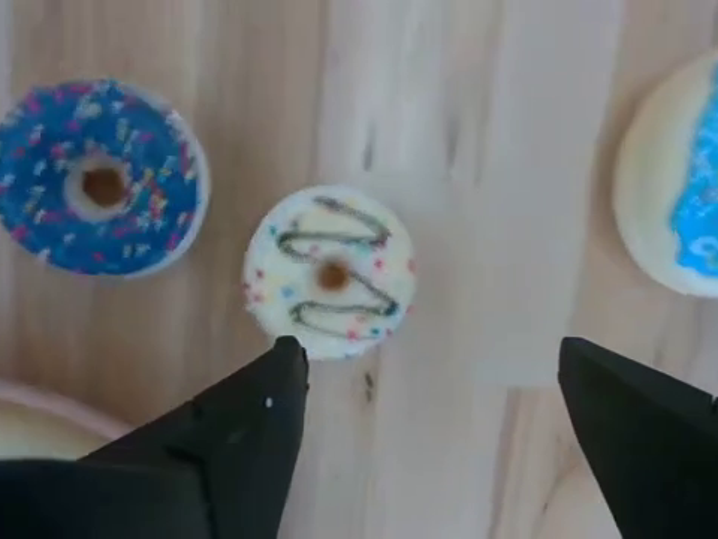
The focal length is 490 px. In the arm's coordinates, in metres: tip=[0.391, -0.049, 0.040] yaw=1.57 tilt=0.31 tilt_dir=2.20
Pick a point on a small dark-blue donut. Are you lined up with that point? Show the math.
Small dark-blue donut: pixel (96, 180)
Spot straight below the gripper: (397, 316)
Gap right in the picture ≈ -0.076 m
Gap up in the picture ≈ 0.039 m
Picture right, in the arm's axes = (cos(yaw), sin(yaw)) = (cos(1.57), sin(1.57)) = (0.001, 1.000)
Picture up, in the arm's axes = (-sin(yaw), cos(yaw)) = (-1.000, 0.001)
Move = gap right × picture right + gap up × picture up = -0.076 × (0.001, 1.000) + 0.039 × (-1.000, 0.001) = (-0.039, -0.076) m
Goal = tip + move = (0.391, -0.049) + (-0.039, -0.076) = (0.352, -0.125) m
Length of the move = √((-0.039)² + (-0.076)²) = 0.085 m
Lined up (within 0.02 m)? 0.085 ≥ 0.02, so no
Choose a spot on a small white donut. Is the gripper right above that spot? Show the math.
Small white donut: pixel (328, 274)
Spot straight below the gripper: (397, 316)
Gap right in the picture ≈ -0.020 m
Gap up in the picture ≈ 0.013 m
Picture right, in the arm's axes = (cos(yaw), sin(yaw)) = (cos(1.57), sin(1.57)) = (0.001, 1.000)
Picture up, in the arm's axes = (-sin(yaw), cos(yaw)) = (-1.000, 0.001)
Move = gap right × picture right + gap up × picture up = -0.020 × (0.001, 1.000) + 0.013 × (-1.000, 0.001) = (-0.013, -0.020) m
Goal = tip + move = (0.391, -0.049) + (-0.013, -0.020) = (0.378, -0.069) m
Length of the move = √((-0.013)² + (-0.020)²) = 0.024 m
Lined up (within 0.02 m)? 0.024 ≥ 0.02, so no
